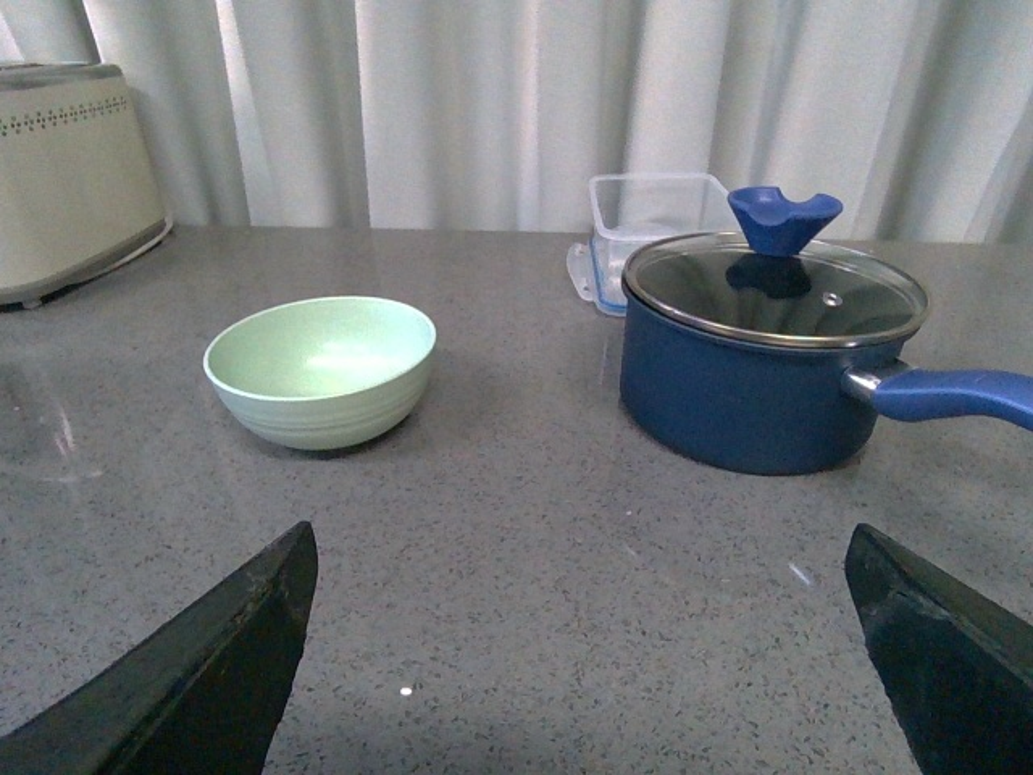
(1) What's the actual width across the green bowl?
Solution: 12.1 centimetres.
